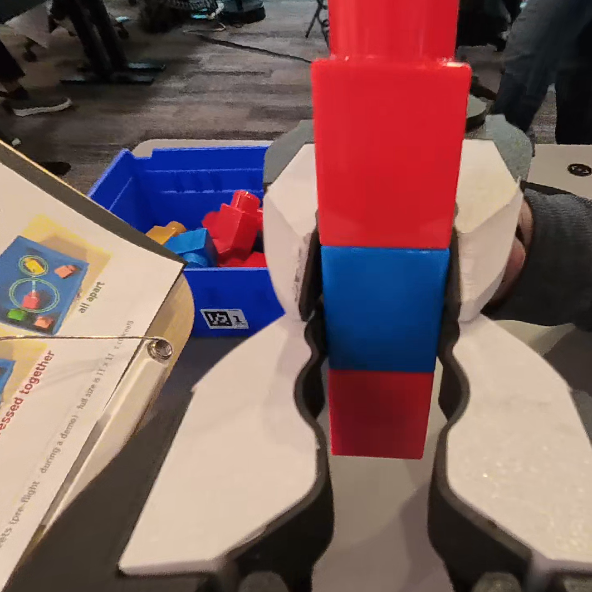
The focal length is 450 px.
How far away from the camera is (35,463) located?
197 mm

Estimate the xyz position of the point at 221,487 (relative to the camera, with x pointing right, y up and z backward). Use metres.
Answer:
(-0.011, -0.031, -0.073)

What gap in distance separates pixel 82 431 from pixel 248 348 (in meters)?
0.135

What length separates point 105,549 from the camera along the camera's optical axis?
6.6cm

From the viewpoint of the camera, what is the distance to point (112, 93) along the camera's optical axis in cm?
309.4

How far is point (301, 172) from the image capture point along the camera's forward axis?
6.24 inches

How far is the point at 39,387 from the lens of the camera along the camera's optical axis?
0.710ft

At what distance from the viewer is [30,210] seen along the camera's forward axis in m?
0.261

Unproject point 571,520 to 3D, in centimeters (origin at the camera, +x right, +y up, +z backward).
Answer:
(4.1, -3.4, -5.7)

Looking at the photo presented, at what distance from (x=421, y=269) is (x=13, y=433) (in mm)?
183

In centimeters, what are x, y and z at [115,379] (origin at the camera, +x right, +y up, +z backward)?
(-7.9, -4.2, -22.8)

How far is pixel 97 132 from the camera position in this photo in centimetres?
272.5

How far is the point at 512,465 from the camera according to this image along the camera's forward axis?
6.7 cm

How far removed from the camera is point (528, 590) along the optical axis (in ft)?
0.175
